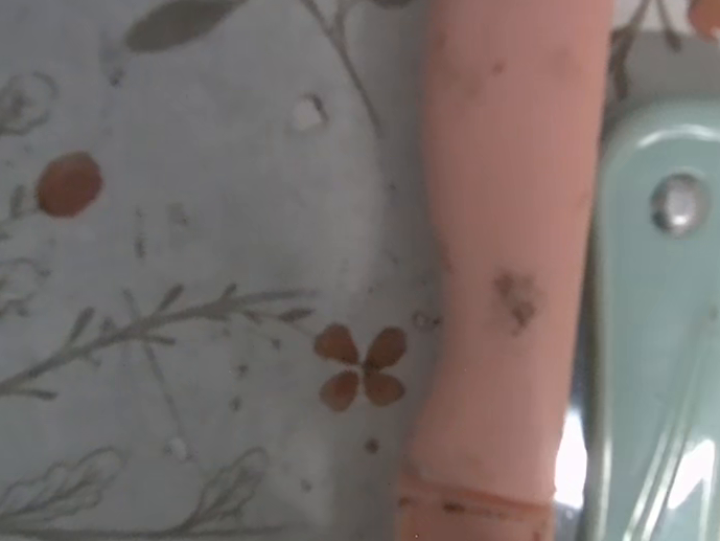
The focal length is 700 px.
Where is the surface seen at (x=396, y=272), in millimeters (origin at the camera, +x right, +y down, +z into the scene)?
(5, 0, 86)

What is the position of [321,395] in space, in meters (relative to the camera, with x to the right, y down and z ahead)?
(-0.004, 0.015, 0.091)

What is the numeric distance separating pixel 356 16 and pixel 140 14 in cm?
2.2

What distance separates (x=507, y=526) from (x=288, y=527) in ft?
0.10

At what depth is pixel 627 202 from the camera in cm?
7.4

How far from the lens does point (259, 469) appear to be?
0.308ft

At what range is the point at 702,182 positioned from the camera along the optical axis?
7.3cm

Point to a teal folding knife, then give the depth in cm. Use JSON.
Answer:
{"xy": [660, 362], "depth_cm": 7.9}

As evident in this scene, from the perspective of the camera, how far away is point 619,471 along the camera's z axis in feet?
0.27

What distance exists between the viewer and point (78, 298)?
88 millimetres

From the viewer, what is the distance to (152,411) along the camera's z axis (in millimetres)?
92

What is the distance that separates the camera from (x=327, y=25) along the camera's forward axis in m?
0.08

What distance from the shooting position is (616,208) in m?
0.07

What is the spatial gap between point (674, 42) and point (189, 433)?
74mm

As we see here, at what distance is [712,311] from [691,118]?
2.1 centimetres
